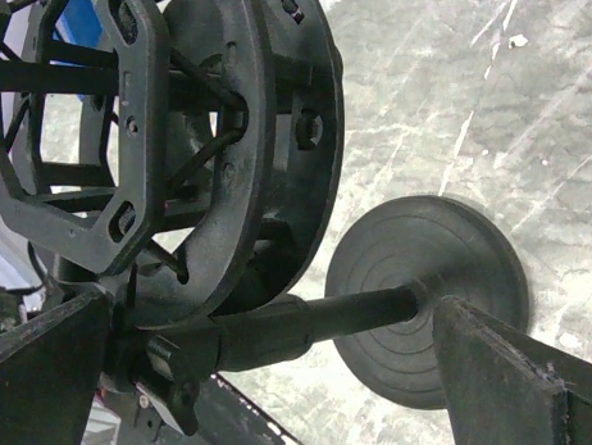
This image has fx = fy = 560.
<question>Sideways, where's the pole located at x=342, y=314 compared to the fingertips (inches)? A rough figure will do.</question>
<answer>Right: 1 inch</answer>
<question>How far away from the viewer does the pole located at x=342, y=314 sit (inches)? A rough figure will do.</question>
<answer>Approx. 9 inches</answer>
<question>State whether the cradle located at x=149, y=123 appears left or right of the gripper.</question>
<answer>Left</answer>
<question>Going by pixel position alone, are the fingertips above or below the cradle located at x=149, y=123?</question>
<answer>Below</answer>
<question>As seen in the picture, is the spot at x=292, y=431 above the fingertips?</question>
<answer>No</answer>
